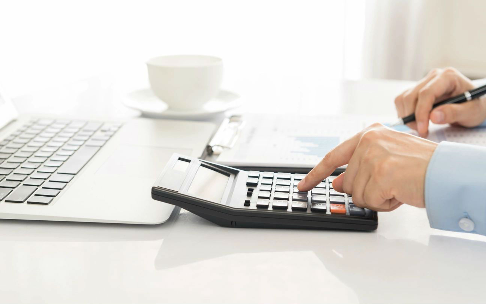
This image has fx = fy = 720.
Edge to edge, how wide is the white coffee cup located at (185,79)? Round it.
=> 9 cm.
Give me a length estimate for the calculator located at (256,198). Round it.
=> 20 cm.
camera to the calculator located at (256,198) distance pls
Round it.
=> 64 cm.
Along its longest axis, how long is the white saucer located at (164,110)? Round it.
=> 15 cm.
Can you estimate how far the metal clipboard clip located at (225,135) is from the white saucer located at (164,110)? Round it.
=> 14 cm.
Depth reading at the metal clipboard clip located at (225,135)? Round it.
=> 80 cm.
